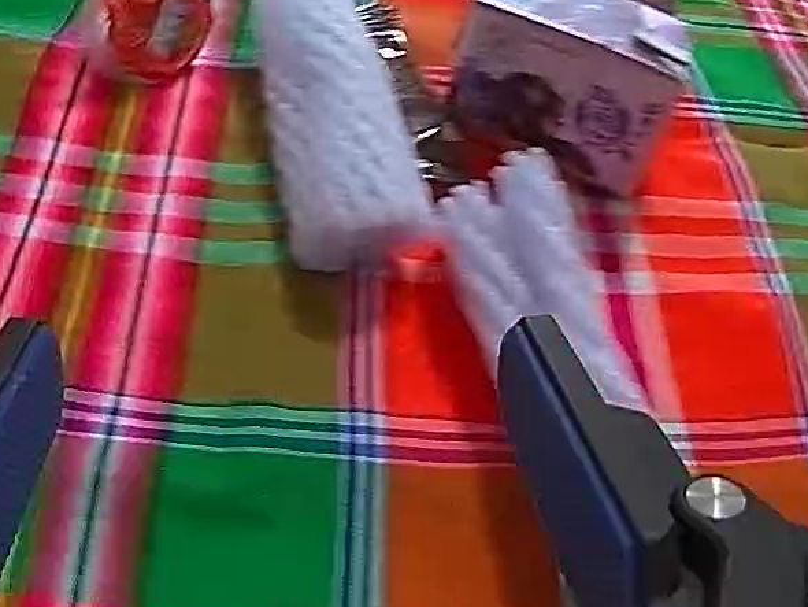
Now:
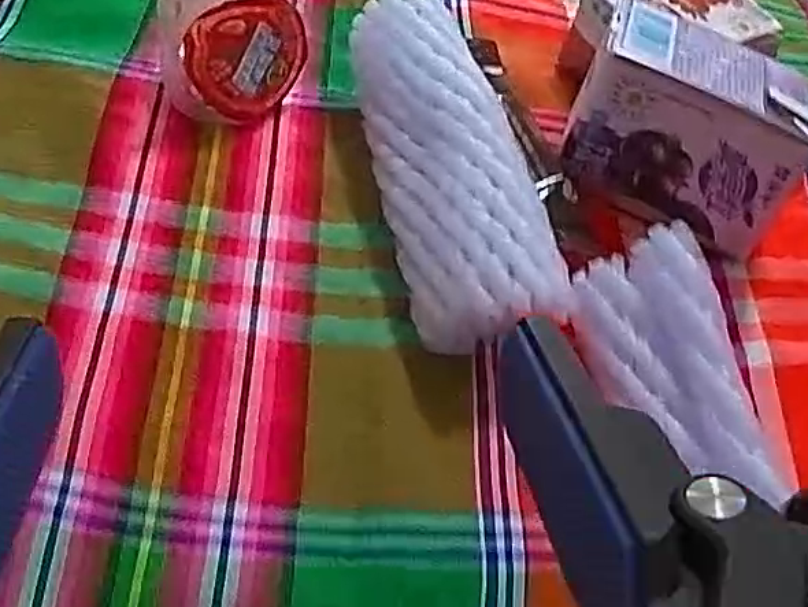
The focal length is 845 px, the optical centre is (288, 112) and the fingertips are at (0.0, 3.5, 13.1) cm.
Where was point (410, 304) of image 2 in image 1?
[288, 228]
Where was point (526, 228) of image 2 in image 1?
[388, 154]
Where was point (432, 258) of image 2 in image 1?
[304, 184]
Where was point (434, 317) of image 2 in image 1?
[304, 235]
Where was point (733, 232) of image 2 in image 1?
[613, 169]
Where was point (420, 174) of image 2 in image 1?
[299, 114]
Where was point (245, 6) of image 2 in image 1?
out of view
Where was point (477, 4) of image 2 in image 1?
out of view
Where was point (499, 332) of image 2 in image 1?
[360, 248]
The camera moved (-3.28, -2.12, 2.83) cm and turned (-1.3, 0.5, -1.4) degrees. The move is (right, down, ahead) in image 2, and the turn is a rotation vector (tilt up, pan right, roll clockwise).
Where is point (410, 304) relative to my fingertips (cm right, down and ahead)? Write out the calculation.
Match in image 1: (288, 228)
Lens distortion: small
Without the rotation = (288, 228) rotated by (1.3, -0.5, 1.4) degrees = (278, 208)
Disparity in x = 278 - 410 = -132 px
Pixels from centre = 278 - 288 = -10 px
Depth = (focal length · move right - pixels from centre · move ahead) / disparity = (845 · (-3.28) - (-10) · 2.83) / (-132) = (-2771.6 - (-28.3)) / (-132) = -2743.3 / (-132) = 20.8 cm
Right of the camera = (x - centre x) · depth / focal length = (410 - 288) · 20.8 / 845 = 3.0 cm
Down from the camera = (y - centre y) · depth / focal length = (304 - 112) · 20.8 / 845 = 4.7 cm
Offset = (right, down, depth) - fingertips = (3.0, 4.7, 20.8) - (0.0, 3.5, 13.1) = (3.0, 1.2, 7.7) cm
Between the fingers? no
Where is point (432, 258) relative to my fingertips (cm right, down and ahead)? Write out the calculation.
Match in image 1: (304, 184)
Lens distortion: small
Without the rotation = (304, 184) rotated by (1.3, -0.5, 1.4) degrees = (295, 165)
Disparity in x = 295 - 432 = -137 px
Pixels from centre = 295 - 288 = 7 px
Depth = (focal length · move right - pixels from centre · move ahead) / disparity = (845 · (-3.28) - 7 · 2.83) / (-137) = (-2771.6 - 19.81) / (-137) = -2791.41 / (-137) = 20.4 cm
Right of the camera = (x - centre x) · depth / focal length = (432 - 288) · 20.4 / 845 = 3.5 cm
Down from the camera = (y - centre y) · depth / focal length = (258 - 112) · 20.4 / 845 = 3.5 cm
Offset = (right, down, depth) - fingertips = (3.5, 3.5, 20.4) - (0.0, 3.5, 13.1) = (3.5, 0.0, 7.3) cm
Between the fingers? no
